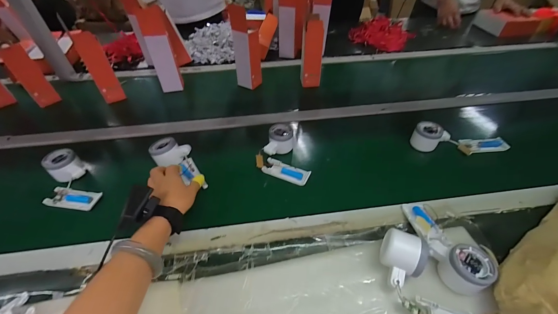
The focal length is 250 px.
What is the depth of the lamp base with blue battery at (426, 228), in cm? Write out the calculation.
Edges: (409, 203), (446, 256)
Physical size ≈ 11.2 cm
Apparent size = √((446 - 409)² + (256 - 203)²) = 65 px
Distance from the camera = focal length · physical size / apparent size = 250 · 11.2 / 65 = 43.1 cm
